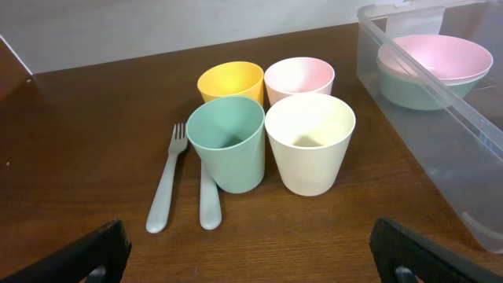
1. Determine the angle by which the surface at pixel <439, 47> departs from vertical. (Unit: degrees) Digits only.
23
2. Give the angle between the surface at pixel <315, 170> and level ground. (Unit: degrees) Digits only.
82
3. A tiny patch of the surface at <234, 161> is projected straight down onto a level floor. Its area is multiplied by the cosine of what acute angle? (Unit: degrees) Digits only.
81
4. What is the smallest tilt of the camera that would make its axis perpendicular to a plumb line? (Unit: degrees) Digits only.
43
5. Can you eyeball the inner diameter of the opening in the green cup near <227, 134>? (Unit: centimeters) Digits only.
7.0
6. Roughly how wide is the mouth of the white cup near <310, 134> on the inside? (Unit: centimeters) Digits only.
7.0
